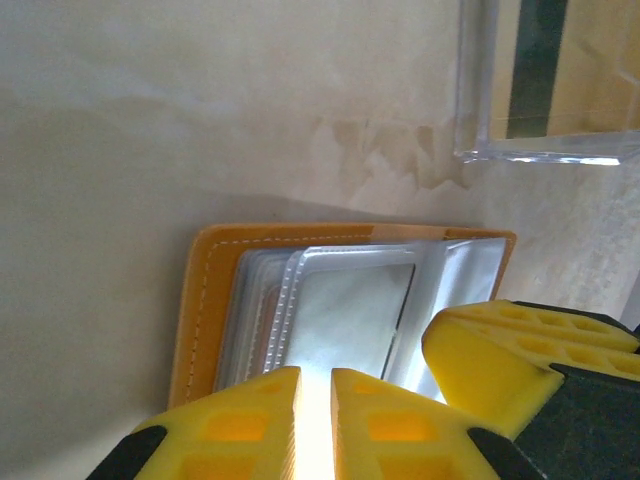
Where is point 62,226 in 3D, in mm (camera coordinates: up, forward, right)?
(3, 68, -44)

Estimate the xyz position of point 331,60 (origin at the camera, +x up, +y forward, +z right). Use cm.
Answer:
(4.4, 9.4, 0.4)

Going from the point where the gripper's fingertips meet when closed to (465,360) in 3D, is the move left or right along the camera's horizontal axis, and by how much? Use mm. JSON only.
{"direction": "right", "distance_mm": 44}

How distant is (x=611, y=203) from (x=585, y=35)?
265 mm

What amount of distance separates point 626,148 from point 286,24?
11.5cm

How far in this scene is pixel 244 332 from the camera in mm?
95

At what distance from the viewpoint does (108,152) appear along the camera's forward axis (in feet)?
0.226

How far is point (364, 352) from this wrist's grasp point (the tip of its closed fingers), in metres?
0.045

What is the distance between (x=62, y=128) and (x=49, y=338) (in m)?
0.038

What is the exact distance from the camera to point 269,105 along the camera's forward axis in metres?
0.087

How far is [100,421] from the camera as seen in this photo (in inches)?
3.29

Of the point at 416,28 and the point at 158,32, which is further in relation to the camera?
the point at 416,28

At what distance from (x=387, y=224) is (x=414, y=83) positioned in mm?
43

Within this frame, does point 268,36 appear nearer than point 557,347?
Yes

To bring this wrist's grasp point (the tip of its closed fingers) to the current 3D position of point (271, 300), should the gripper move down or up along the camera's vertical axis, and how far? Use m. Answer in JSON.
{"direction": "up", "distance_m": 0.020}

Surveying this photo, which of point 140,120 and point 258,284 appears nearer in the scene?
point 140,120

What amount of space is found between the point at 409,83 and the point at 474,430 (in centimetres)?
9.3

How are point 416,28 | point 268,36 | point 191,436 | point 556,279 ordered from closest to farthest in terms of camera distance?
point 191,436, point 268,36, point 416,28, point 556,279

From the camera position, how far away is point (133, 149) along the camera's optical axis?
7.1cm

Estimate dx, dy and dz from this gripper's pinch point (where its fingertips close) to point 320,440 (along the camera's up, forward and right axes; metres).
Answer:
(-0.038, 0.050, 0.002)

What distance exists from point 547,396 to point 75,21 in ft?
0.414

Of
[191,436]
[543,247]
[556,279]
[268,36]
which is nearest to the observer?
[191,436]

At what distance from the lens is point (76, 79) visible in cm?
6.2

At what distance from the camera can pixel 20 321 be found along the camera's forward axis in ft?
0.223

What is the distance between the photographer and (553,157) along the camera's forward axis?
13.4 centimetres

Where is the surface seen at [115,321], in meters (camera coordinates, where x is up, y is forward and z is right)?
(-0.016, 0.079, -0.040)

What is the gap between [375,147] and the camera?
4.47 inches
